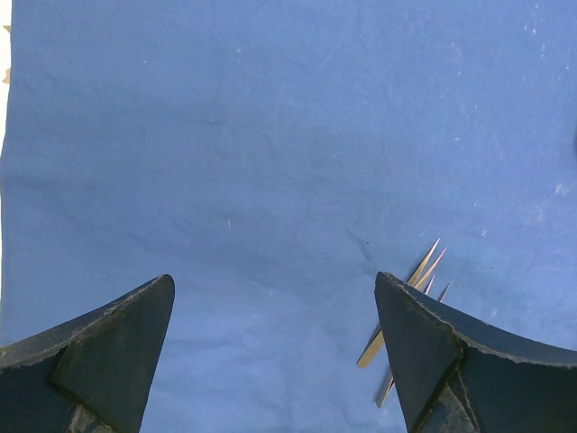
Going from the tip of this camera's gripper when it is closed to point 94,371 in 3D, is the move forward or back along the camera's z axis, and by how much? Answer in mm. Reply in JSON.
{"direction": "back", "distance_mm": 63}

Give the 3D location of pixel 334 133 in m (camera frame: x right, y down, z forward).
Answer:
(0.028, -0.059, 0.245)

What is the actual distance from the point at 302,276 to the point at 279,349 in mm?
67

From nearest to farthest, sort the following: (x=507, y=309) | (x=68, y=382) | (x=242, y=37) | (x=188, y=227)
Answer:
(x=68, y=382)
(x=242, y=37)
(x=188, y=227)
(x=507, y=309)

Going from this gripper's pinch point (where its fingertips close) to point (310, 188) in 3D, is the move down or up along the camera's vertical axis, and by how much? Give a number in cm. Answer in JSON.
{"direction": "up", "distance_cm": 4.6}

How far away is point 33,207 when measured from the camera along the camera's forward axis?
0.230 m

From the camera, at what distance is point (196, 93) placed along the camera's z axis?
225mm

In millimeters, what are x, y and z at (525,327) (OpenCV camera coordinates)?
(209, 98, 315)

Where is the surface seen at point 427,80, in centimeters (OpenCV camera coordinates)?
(9.5, -9.9, 24.9)

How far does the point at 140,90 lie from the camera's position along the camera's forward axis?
221 millimetres

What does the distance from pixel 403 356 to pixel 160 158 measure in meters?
0.191

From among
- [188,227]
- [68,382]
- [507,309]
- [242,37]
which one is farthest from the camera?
[507,309]

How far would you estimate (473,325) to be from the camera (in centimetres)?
8.8

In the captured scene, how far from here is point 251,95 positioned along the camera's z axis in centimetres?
23.0

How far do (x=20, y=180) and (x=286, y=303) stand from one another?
0.200m

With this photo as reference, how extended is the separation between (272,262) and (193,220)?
65mm

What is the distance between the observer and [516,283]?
0.299 m

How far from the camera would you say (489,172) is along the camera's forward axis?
10.72 inches

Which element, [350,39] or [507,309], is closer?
[350,39]

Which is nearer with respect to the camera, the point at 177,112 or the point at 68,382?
the point at 68,382

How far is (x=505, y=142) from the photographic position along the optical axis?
0.270 meters

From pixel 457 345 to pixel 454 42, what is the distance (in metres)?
0.240

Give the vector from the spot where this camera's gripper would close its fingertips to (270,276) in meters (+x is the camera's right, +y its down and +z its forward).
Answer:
(-0.010, 0.019, 0.117)

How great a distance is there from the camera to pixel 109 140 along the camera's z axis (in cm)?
22.5

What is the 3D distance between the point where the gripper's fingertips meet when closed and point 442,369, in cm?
7.8

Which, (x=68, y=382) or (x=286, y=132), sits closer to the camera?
(x=68, y=382)

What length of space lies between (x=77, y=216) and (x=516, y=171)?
32.8 centimetres
